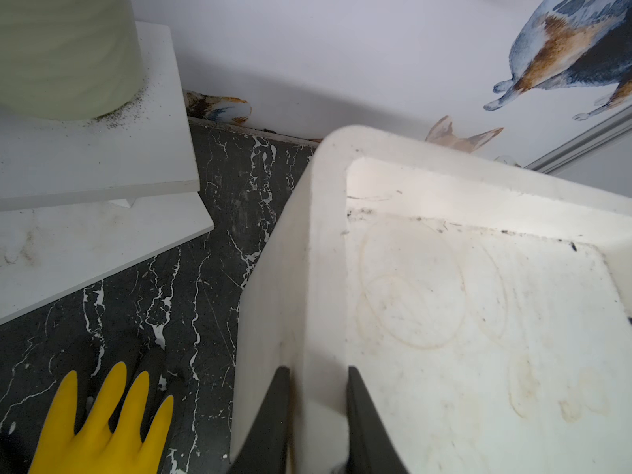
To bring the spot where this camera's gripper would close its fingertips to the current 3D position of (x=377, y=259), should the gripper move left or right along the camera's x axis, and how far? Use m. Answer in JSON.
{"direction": "right", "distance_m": 0.029}

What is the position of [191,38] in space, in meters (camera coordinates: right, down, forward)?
(-0.141, -0.211, 0.298)

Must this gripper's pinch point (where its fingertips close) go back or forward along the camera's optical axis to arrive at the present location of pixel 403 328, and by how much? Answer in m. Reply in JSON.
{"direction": "forward", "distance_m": 0.026}

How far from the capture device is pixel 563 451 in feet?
0.417

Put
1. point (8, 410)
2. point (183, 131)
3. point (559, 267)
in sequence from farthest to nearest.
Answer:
point (8, 410) → point (183, 131) → point (559, 267)

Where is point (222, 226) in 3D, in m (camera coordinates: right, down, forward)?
(-0.123, -0.013, 0.351)

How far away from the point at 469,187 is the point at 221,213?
1.011 feet

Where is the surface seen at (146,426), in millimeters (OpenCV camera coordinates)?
(-158, 166, 251)

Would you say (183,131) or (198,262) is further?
(198,262)

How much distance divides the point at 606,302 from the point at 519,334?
8.7 centimetres

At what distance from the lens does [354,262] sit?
0.125 m

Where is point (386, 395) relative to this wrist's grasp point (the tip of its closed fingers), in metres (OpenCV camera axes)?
(0.028, 0.013, 0.014)

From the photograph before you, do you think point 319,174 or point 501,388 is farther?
point 501,388

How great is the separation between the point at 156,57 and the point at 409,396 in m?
0.282

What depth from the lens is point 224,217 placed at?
1.168 feet

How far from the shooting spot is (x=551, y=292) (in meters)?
0.156

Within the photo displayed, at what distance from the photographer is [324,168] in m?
0.098

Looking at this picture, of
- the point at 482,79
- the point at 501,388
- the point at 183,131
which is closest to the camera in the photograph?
the point at 501,388

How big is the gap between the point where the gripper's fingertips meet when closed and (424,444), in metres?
0.055

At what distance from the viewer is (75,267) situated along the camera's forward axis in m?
0.273

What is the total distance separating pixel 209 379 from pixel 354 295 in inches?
9.85

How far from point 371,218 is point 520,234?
0.102 meters

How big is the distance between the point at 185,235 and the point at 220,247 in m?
0.043

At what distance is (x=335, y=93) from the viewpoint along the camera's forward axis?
38.0 cm

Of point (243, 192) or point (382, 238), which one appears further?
point (243, 192)

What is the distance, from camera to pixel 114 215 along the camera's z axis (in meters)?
0.300

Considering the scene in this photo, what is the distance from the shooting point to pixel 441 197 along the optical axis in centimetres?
12.7
